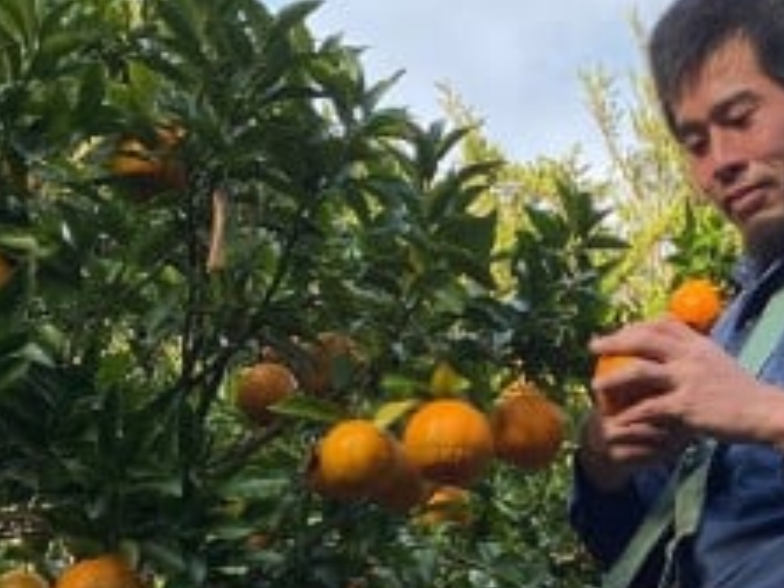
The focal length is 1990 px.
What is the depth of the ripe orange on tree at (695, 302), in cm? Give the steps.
Edges: (674, 287), (720, 316)
True size ≈ 7.1 cm
Apparent size = √((720 − 674)² + (316 − 287)²) = 54 px
Depth = focal length × true size / apparent size = 1990 × 7.1 / 54 = 261.6 cm
